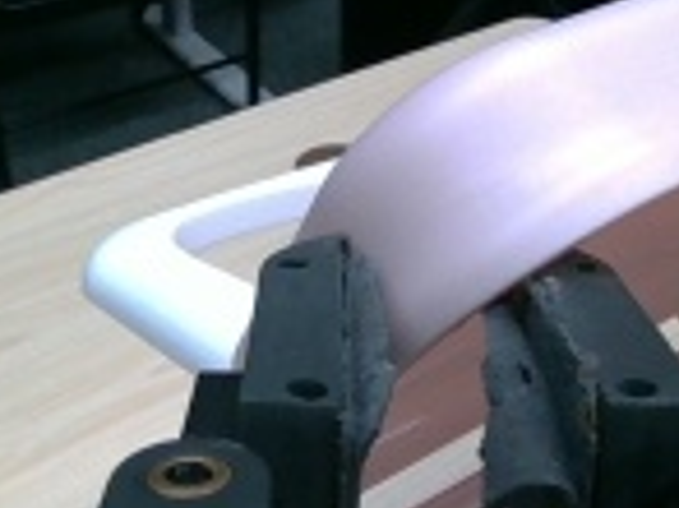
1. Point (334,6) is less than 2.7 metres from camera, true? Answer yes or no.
Yes.
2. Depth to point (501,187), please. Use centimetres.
9.8 centimetres.
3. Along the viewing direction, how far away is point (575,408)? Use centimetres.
8.0 centimetres.
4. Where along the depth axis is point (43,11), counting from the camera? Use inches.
50.3 inches.
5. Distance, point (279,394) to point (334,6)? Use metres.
2.103 metres.
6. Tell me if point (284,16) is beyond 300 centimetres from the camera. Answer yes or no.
No.
